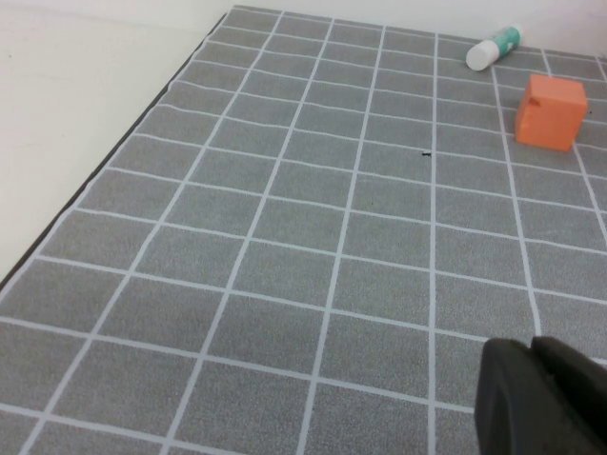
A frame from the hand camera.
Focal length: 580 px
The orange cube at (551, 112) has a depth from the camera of 44 centimeters.
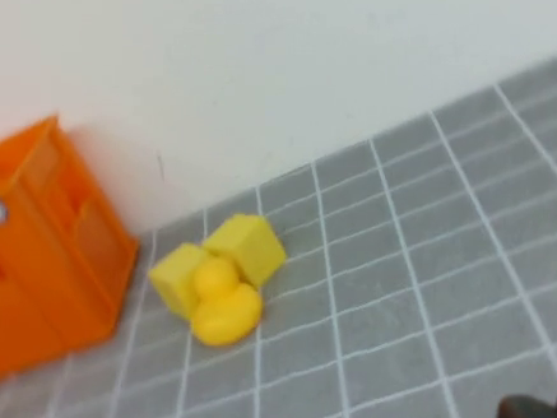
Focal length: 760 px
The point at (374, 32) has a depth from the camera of 60 centimeters.
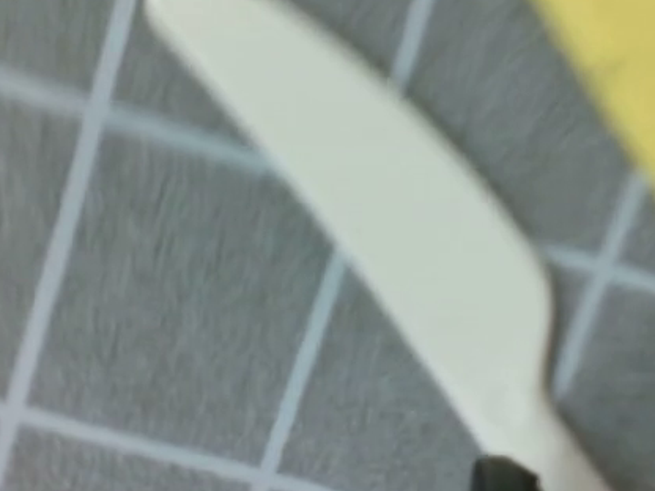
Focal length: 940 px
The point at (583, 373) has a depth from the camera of 15 centimeters.
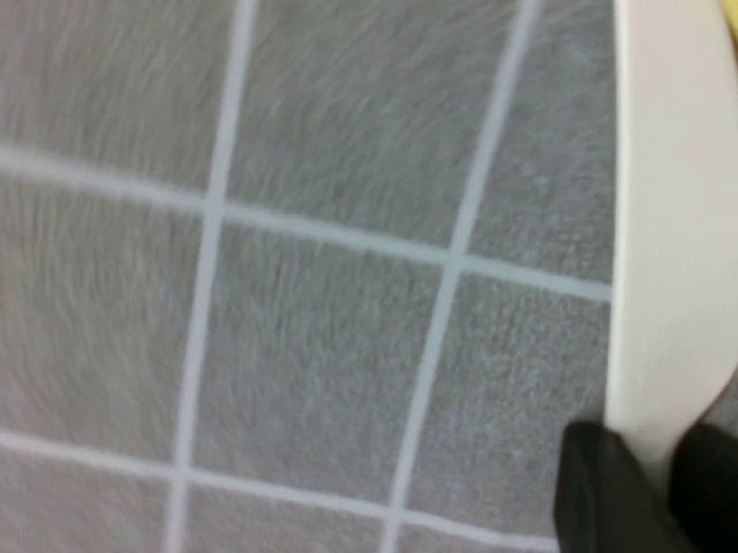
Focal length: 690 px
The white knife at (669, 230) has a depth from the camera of 11 centimeters.
